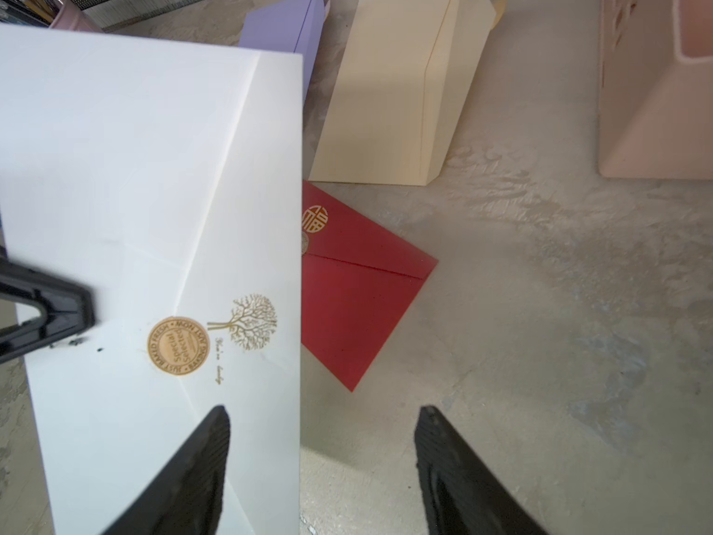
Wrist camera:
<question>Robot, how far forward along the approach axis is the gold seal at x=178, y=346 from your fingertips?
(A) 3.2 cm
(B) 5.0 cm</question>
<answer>(B) 5.0 cm</answer>
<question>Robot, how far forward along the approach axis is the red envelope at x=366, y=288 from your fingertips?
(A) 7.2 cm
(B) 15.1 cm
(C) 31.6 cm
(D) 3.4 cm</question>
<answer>(B) 15.1 cm</answer>
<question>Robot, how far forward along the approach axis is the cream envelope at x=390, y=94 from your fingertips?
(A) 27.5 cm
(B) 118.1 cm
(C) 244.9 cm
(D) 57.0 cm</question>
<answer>(A) 27.5 cm</answer>
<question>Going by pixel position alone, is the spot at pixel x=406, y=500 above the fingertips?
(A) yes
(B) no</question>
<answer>(B) no</answer>
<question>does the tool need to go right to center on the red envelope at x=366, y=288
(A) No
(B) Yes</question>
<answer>(B) Yes</answer>
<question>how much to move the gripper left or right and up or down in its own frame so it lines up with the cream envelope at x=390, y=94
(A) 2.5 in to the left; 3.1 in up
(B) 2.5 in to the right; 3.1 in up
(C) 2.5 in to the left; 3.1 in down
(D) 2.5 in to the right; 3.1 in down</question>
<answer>(B) 2.5 in to the right; 3.1 in up</answer>
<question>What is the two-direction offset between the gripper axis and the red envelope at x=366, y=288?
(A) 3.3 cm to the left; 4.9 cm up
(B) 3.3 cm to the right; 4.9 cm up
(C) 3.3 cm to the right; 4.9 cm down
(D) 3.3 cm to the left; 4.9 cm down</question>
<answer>(C) 3.3 cm to the right; 4.9 cm down</answer>
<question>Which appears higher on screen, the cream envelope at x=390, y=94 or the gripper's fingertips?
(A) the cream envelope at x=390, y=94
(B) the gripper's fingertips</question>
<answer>(A) the cream envelope at x=390, y=94</answer>
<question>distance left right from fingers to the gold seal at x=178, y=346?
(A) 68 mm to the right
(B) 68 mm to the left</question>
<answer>(B) 68 mm to the left</answer>
